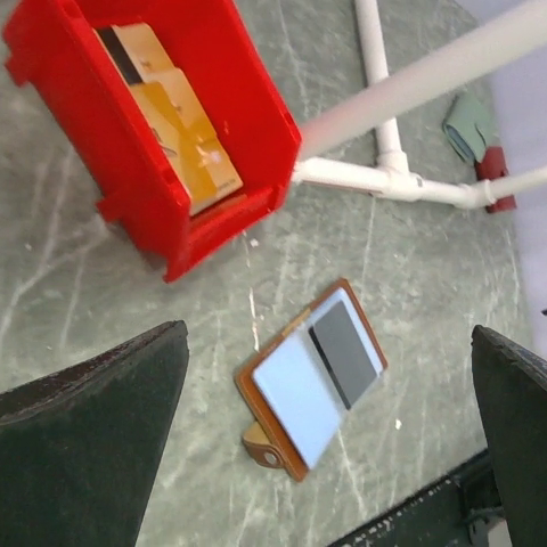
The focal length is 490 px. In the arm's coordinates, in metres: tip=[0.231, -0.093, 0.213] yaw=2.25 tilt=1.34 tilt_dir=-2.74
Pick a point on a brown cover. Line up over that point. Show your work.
Brown cover: at (266, 443)
Spot straight below the gripper: (63, 380)
Offset right in the picture ≈ 0.147 m
Offset up in the picture ≈ -0.031 m
Picture right, in the arm's axes = (cos(yaw), sin(yaw)) = (cos(2.25), sin(2.25)) = (-0.628, 0.778)
Picture up, in the arm's axes = (-sin(yaw), cos(yaw)) = (-0.778, -0.628)
Move = offset right × picture right + offset up × picture up = 0.147 × (-0.628, 0.778) + (-0.031) × (-0.778, -0.628) = (-0.068, 0.134) m
Goal = tip + move = (0.231, -0.093) + (-0.068, 0.134) = (0.163, 0.041) m
Distance to move = √((-0.068)² + 0.134²) = 0.150 m
Lined up before moving (within 0.02 m)? 0.150 ≥ 0.02, so no
